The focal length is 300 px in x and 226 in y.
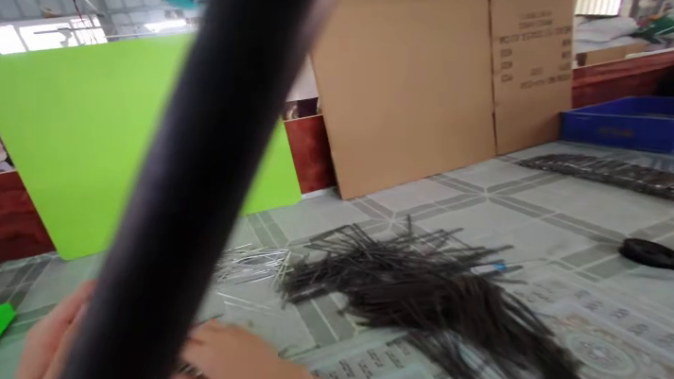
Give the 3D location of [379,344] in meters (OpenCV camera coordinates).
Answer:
(0.045, 0.263, 0.477)

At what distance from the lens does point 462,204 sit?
33.12 inches

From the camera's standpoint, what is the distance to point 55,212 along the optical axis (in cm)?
56.4

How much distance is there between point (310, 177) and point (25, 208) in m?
0.721

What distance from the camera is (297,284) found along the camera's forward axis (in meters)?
0.559

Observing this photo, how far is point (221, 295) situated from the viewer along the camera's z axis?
0.538 meters

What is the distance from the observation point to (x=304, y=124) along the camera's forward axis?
76.4 centimetres

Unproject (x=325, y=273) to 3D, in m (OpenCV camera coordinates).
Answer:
(-0.027, 0.189, 0.577)

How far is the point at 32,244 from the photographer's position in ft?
2.039

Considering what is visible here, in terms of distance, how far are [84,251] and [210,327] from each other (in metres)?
0.556

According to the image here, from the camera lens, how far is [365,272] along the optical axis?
1.916ft

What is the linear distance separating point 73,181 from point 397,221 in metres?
0.743

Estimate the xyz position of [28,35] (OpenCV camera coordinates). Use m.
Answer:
(-3.009, -1.988, 1.964)

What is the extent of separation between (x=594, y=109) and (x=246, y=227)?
132.2 centimetres

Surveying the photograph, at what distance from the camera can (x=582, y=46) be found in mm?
4968

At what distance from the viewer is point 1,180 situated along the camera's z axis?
50.2 centimetres
